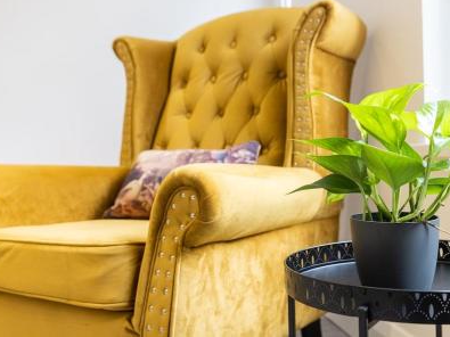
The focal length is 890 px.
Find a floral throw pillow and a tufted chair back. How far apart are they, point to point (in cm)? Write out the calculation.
Floral throw pillow: at (161, 167), depth ≈ 250.5 cm
Tufted chair back: at (242, 83), depth ≈ 273.3 cm
Offset across the image ≈ 34.1 cm
Depth offset = 273.3 − 250.5 = 22.8 cm
Straight-line distance = √(offset across the image² + depth offset²) = √(34.1² + 22.8²) = 41.0 cm
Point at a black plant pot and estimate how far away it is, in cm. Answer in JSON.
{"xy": [395, 253], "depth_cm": 151.1}
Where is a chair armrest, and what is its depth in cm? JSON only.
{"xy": [214, 221], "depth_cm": 183.5}
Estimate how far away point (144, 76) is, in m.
2.884
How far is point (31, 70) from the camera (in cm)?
369.6
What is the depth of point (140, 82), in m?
2.875
